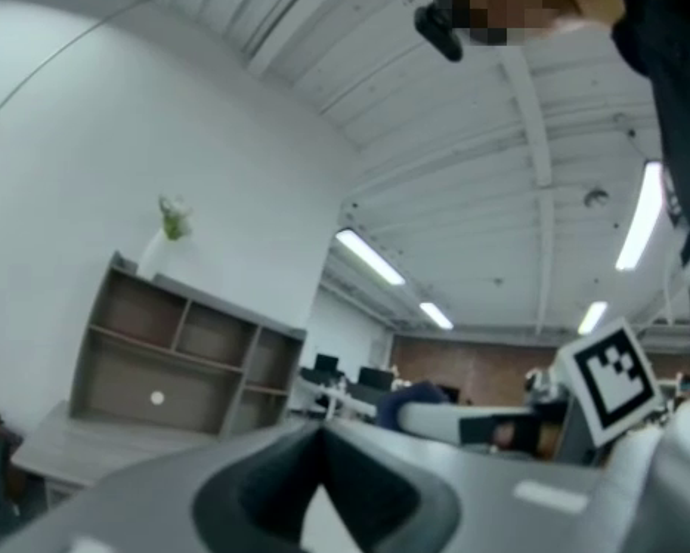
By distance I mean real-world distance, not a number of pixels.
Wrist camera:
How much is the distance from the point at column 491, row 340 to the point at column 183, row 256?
5.76 m
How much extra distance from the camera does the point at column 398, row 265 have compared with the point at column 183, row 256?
2.72 m
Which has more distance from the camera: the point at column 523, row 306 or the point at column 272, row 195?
The point at column 523, row 306
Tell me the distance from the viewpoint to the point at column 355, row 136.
1.72 m
